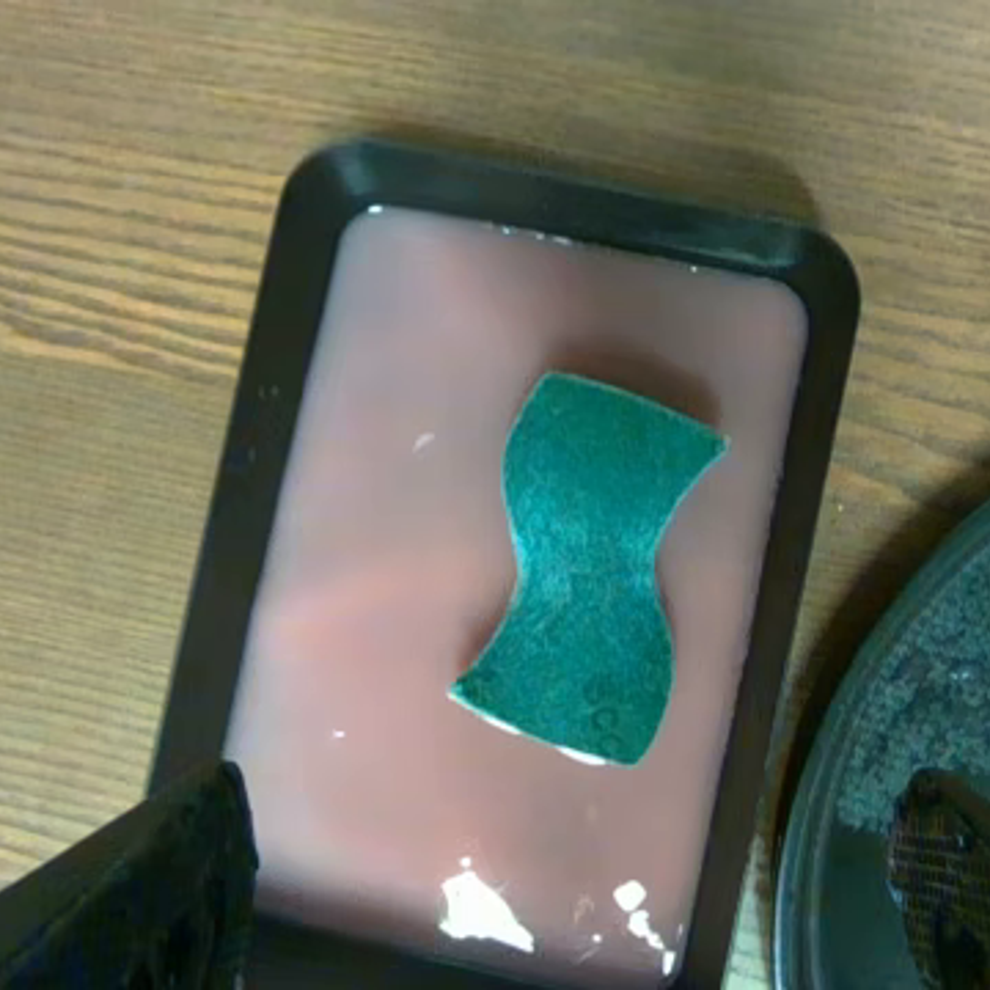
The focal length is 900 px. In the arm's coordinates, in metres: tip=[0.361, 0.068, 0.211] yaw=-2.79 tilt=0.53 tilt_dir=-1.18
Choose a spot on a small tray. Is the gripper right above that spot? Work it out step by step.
Small tray: pixel (567, 933)
Spot straight below the gripper: (580, 649)
Error right in the image ≈ -0.004 m
Error up in the image ≈ -0.101 m
Image right, in the arm's axes = (cos(yaw), sin(yaw)) = (cos(-2.79), sin(-2.79)) = (-0.939, -0.344)
Image up, in the arm's axes = (-sin(yaw), cos(yaw)) = (0.344, -0.939)
Move = error right × image right + error up × image up = -0.004 × (-0.939, -0.344) + (-0.101) × (0.344, -0.939) = (-0.031, 0.096) m
New position = tip + move = (0.361, 0.068) + (-0.031, 0.096) = (0.330, 0.164) m
Distance to move = √((-0.031)² + 0.096²) = 0.101 m
Lined up (within 0.02 m)? 0.101 ≥ 0.02, so no
